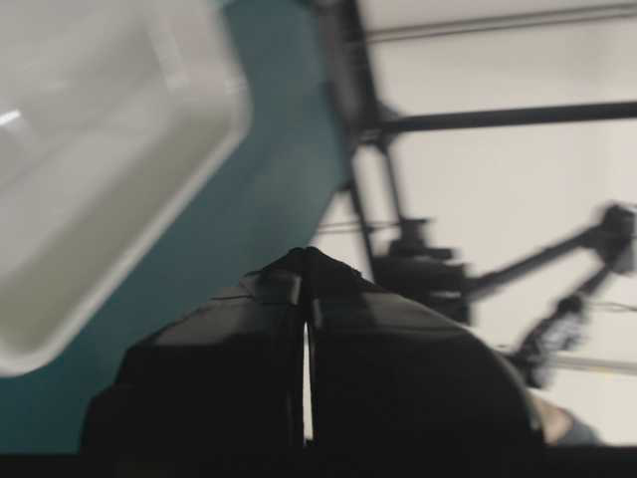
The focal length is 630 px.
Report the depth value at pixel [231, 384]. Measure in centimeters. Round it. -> Maybe 9 centimeters.
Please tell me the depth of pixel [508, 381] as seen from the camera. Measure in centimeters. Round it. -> 9 centimeters.
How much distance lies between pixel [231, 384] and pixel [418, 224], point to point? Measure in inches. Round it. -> 38 inches or so.
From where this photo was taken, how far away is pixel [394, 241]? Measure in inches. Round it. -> Maybe 39 inches.
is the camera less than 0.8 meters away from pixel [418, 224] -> Nope.
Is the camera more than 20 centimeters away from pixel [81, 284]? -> Yep.
